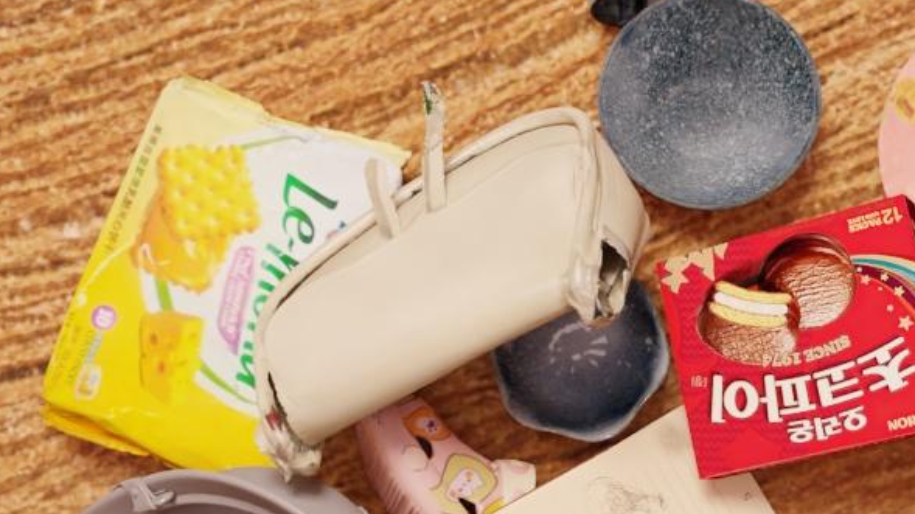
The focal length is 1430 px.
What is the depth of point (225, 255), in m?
0.846
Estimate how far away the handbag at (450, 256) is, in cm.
77.9
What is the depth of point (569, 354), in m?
0.854
